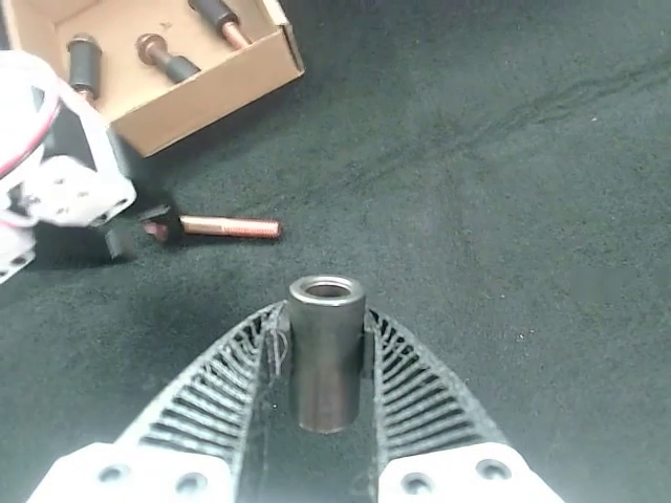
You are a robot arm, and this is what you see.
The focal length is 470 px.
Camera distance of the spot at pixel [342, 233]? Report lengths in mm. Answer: 261 mm
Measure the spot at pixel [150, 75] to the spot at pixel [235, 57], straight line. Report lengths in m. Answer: 0.088 m
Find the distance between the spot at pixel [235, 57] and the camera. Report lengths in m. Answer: 0.264 m
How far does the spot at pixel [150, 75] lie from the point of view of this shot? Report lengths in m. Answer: 0.319 m
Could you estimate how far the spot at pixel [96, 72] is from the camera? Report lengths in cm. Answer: 31.6 cm
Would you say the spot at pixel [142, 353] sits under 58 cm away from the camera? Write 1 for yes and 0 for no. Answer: 1
